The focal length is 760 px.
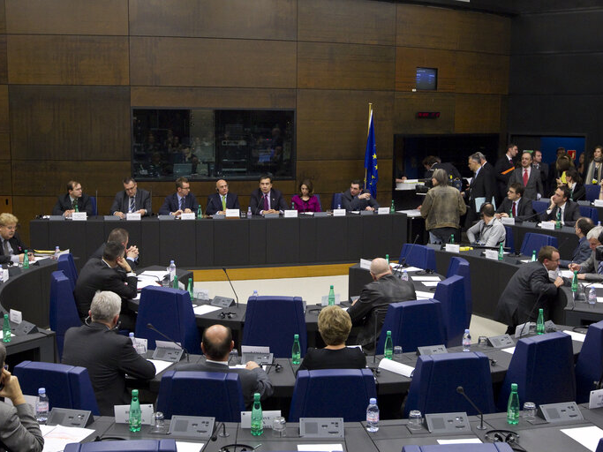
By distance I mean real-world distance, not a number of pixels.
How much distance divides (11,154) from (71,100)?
4.05ft

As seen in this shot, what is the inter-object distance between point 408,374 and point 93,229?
5.99m

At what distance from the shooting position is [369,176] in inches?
489

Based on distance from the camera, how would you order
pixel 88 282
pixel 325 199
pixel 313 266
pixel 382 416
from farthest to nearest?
pixel 325 199 > pixel 313 266 > pixel 88 282 > pixel 382 416

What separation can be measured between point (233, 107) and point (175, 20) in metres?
1.56

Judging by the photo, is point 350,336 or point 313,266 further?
point 313,266

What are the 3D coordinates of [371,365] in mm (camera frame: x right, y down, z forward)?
(455, 907, 4930)

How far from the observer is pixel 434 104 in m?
13.2

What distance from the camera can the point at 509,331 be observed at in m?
7.05

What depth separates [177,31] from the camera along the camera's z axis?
11444 mm

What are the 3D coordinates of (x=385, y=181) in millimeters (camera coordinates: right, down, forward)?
(1437, -764, 12950)

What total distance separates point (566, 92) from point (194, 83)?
6.84 meters

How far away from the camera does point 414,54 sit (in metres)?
12.8

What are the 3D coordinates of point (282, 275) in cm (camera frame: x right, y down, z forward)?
(-25, 68, 1036)

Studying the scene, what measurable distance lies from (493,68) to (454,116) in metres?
1.37

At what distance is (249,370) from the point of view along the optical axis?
14.2ft

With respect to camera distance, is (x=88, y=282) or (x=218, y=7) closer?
(x=88, y=282)

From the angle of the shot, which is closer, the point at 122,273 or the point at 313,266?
the point at 122,273

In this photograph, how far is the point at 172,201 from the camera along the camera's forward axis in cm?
1033

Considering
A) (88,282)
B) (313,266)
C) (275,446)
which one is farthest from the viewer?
(313,266)

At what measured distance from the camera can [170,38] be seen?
1144 centimetres

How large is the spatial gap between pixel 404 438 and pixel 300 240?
667 centimetres

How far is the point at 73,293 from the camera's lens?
671cm
